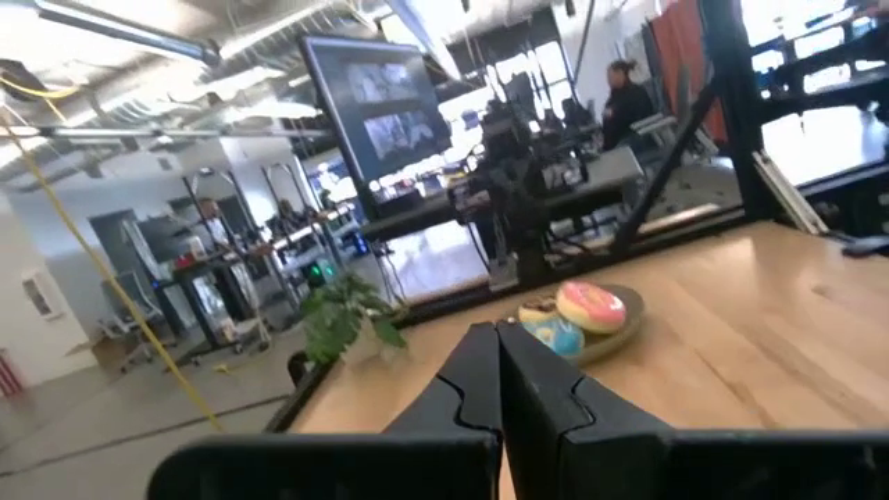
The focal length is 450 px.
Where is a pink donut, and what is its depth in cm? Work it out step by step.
Pixel: (591, 306)
Edge pixels: (560, 288), (624, 326)
Size in the image = √((624 - 560)² + (326 - 288)²) = 74 px
True size ≈ 8.4 cm
Distance = focal length × true size / size in the image = 450 × 8.4 / 74 = 51.1 cm
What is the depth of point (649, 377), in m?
0.415
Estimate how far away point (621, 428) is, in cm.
5.8
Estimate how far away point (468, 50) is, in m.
4.185
